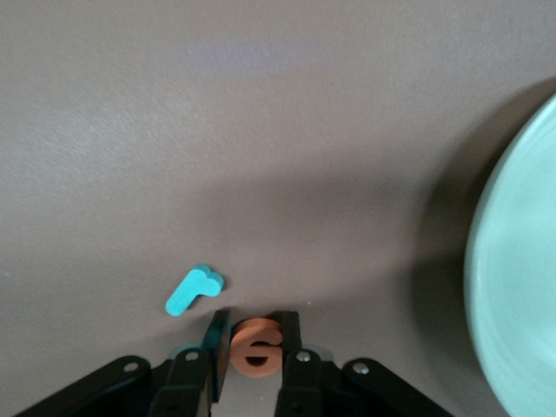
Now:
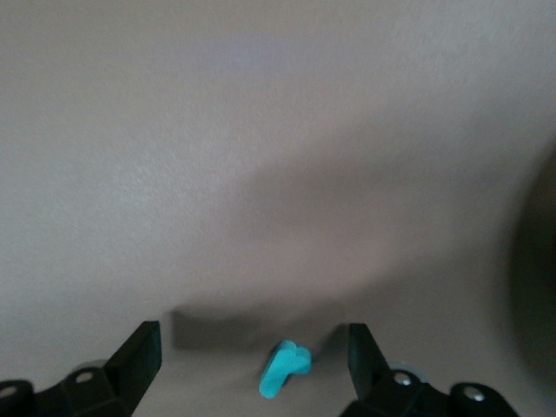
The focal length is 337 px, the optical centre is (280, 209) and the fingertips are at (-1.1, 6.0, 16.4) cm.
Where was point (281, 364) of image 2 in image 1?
[191, 283]
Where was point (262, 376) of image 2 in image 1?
[172, 292]
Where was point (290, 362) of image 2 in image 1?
[200, 283]
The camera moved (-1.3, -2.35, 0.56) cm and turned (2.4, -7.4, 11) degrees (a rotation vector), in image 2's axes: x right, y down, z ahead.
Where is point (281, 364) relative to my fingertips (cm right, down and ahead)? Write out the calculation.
Same point in image 1: (191, 283)
Lens distortion: small
Without the rotation = (191, 283) rotated by (-2.4, 7.4, -11) degrees = (252, 307)
Shift in y = 307 - 364 = -57 px
Pixels from centre = 307 - 209 = 98 px
Depth = (focal length * move down - pixels from centre * move ahead) / shift = (337 * (-2.35) - 98 * 0.56) / (-57) = (-791.95 - 54.88) / (-57) = -846.83 / (-57) = 14.9 cm
Right of the camera = (x - centre x) * depth / focal length = (281 - 280) * 14.9 / 337 = 0.0 cm
Down from the camera = (y - centre y) * depth / focal length = (364 - 209) * 14.9 / 337 = 6.9 cm
Offset = (right, down, depth) - fingertips = (0.0, 6.9, 14.9) - (-1.1, 6.0, 16.4) = (1.1, 0.9, -1.5) cm
Between the fingers? yes
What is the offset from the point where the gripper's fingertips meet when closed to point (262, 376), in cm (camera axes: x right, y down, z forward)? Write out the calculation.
Same point in image 1: (172, 292)
Lens distortion: small
Without the rotation = (172, 292) rotated by (-2.4, 7.4, -11) degrees = (236, 319)
Shift in y = 319 - 376 = -57 px
Pixels from centre = 319 - 209 = 110 px
Depth = (focal length * move down - pixels from centre * move ahead) / shift = (337 * (-2.35) - 110 * 0.56) / (-57) = (-791.95 - 61.6) / (-57) = -853.55 / (-57) = 15.0 cm
Right of the camera = (x - centre x) * depth / focal length = (262 - 280) * 15.0 / 337 = -0.8 cm
Down from the camera = (y - centre y) * depth / focal length = (376 - 209) * 15.0 / 337 = 7.4 cm
Offset = (right, down, depth) - fingertips = (-0.8, 7.4, 15.0) - (-1.1, 6.0, 16.4) = (0.3, 1.4, -1.4) cm
Between the fingers? maybe
